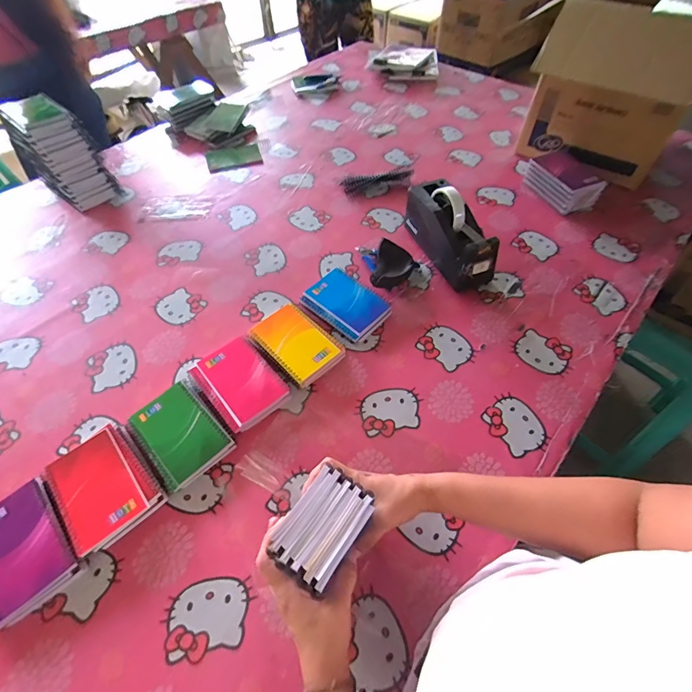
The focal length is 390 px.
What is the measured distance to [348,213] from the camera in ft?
2.663

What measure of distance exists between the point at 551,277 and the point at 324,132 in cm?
67.5

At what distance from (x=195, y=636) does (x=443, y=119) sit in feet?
4.117

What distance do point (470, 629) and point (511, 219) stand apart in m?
0.728

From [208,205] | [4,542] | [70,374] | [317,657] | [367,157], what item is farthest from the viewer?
[367,157]

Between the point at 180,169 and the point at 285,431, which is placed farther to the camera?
the point at 180,169

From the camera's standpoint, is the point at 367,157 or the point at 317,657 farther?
the point at 367,157

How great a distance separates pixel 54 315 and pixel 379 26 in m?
2.398

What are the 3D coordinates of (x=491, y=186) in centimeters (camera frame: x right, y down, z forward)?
(32.2, -35.3, 85.5)

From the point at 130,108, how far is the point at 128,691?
99.87 inches

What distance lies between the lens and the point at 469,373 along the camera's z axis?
58.1 cm

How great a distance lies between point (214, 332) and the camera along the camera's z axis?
63.5 centimetres

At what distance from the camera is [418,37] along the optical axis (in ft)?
6.543

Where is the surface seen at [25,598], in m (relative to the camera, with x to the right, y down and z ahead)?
(-0.339, 0.266, 0.409)

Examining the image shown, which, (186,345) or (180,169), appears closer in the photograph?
(186,345)

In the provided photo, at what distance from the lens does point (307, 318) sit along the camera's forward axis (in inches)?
24.43

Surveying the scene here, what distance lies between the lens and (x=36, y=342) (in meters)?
0.628

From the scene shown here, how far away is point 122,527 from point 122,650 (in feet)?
0.389

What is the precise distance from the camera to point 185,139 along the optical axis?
100.0 centimetres

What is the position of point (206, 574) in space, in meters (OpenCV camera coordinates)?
(-0.157, 0.258, 0.437)

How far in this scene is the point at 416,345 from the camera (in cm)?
61.7

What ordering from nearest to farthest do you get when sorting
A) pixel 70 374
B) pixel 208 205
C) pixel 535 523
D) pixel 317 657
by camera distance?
pixel 317 657 < pixel 535 523 < pixel 70 374 < pixel 208 205

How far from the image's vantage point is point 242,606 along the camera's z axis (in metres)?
0.420
